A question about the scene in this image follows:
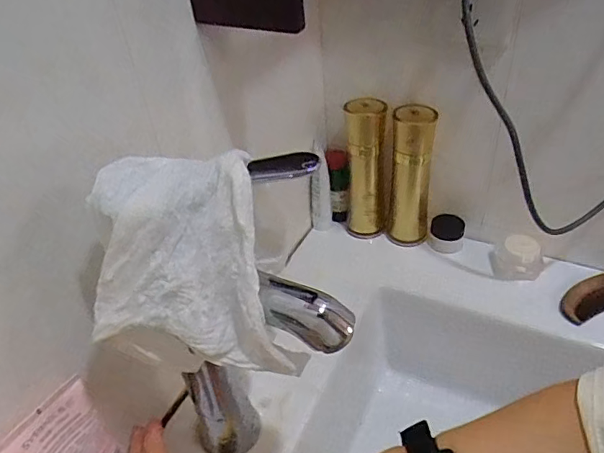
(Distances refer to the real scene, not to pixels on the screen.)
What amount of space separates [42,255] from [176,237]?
0.10m

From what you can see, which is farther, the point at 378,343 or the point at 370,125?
the point at 378,343

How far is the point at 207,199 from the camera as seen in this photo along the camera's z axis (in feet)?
0.94

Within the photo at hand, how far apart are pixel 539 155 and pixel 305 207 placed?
30.5 cm

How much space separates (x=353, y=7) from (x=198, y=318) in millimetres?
432

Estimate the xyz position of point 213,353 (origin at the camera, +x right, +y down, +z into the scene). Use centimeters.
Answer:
(-5.2, 7.5, 29.8)

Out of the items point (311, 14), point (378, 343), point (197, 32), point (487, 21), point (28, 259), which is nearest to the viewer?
point (28, 259)

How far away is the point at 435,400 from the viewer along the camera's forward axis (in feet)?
2.06

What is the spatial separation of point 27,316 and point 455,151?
0.49 m

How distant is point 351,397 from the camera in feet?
2.12

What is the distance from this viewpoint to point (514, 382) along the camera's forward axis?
582 millimetres

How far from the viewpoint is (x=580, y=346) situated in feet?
1.69

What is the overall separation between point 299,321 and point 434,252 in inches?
15.29

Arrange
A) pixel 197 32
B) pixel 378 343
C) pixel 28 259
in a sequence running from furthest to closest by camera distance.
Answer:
pixel 378 343 > pixel 197 32 > pixel 28 259

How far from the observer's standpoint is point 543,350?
1.779 ft

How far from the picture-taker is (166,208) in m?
0.28

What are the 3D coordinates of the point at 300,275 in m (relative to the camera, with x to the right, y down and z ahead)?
(-0.001, 0.061, 0.620)

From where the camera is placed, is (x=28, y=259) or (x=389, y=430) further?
(x=389, y=430)

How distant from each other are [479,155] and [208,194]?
426 millimetres

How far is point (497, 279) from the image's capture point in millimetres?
594

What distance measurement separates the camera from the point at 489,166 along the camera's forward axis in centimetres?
60.5

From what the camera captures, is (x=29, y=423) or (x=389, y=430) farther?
(x=389, y=430)

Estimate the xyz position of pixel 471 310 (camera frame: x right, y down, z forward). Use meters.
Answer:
(0.202, 0.099, 0.566)
